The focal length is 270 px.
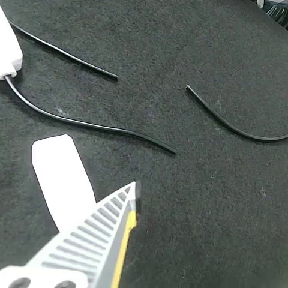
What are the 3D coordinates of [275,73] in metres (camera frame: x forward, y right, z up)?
(0.300, 0.147, 0.079)

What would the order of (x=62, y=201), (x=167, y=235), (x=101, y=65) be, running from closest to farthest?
(x=62, y=201) → (x=167, y=235) → (x=101, y=65)

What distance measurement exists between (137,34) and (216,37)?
9.5 centimetres

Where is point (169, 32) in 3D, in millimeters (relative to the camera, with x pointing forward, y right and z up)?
(267, 25, 110)

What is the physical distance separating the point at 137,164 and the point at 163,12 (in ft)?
0.571

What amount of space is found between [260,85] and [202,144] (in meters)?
0.115

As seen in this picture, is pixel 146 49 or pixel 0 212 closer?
pixel 0 212

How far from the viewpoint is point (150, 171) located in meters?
0.192

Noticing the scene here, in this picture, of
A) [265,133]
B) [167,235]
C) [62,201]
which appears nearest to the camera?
[62,201]

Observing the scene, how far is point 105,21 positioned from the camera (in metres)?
0.242

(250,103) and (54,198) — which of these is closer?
(54,198)

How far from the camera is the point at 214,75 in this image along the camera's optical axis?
26.2 cm

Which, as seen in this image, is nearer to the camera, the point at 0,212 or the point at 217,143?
the point at 0,212

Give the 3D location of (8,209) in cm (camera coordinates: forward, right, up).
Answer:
(15.3, -7.4, -3.6)

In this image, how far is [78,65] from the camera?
0.691 feet

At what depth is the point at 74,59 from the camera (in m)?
0.212

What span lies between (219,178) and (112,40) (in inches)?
5.74

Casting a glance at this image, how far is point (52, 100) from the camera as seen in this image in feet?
0.623

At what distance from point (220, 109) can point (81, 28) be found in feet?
0.454

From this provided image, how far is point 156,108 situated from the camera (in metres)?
0.219

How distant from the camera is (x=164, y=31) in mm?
265

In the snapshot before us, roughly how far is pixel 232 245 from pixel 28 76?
0.185 metres

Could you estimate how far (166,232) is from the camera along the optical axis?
6.99 inches
